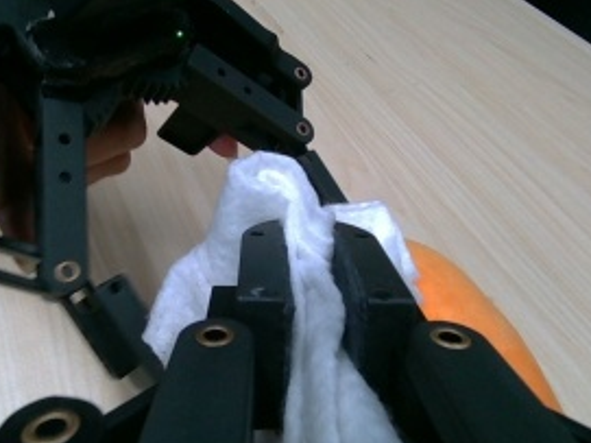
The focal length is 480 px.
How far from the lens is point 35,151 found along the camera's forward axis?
0.118 m

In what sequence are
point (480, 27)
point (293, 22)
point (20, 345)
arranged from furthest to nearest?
point (480, 27) > point (293, 22) > point (20, 345)

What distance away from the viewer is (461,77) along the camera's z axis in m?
0.414

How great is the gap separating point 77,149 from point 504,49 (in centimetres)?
45.4

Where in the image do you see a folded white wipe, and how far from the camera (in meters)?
[308,324], 0.082 meters

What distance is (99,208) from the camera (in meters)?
0.252

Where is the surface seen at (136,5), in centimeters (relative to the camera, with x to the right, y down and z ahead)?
(-4.0, -5.5, 11.7)

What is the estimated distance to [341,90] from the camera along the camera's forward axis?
1.204 ft

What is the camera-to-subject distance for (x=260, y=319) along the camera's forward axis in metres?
0.071

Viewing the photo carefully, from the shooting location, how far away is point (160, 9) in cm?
12.9

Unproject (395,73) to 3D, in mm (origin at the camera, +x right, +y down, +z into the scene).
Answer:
(82, -122, 399)

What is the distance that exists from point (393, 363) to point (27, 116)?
12.0 cm

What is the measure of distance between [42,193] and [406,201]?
234mm

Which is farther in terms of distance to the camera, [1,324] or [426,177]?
[426,177]

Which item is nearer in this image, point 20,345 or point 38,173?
point 38,173

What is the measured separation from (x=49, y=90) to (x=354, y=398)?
0.103 meters

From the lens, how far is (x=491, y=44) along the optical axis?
0.466m

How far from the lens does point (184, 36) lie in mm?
135
